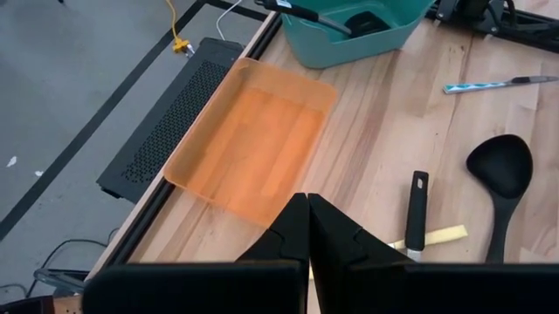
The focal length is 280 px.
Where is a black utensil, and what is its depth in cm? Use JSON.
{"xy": [500, 164], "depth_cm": 43.5}
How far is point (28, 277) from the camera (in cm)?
120.7
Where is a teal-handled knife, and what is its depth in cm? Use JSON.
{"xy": [452, 88], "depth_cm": 53.4}
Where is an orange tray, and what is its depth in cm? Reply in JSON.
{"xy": [238, 162], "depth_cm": 48.7}
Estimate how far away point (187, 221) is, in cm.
44.6
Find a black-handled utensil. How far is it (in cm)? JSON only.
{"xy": [414, 240], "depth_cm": 40.1}
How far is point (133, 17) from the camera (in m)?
1.879
